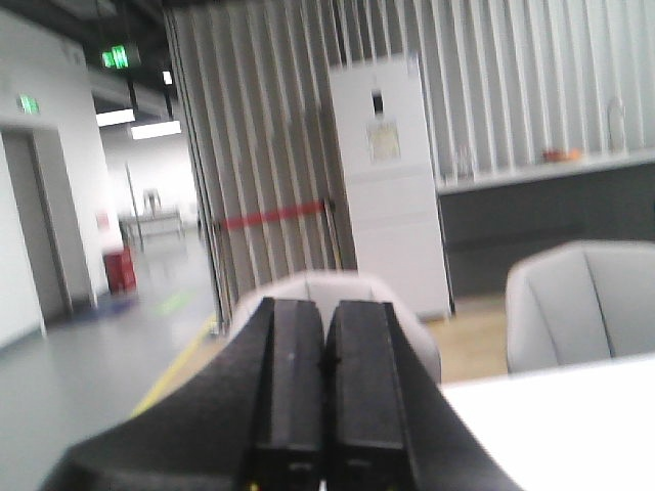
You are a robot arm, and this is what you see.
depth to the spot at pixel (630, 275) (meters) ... 1.063
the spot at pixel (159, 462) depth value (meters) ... 0.063
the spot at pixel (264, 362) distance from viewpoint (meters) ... 0.088
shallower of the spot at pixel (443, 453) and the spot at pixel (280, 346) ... spot at pixel (443, 453)
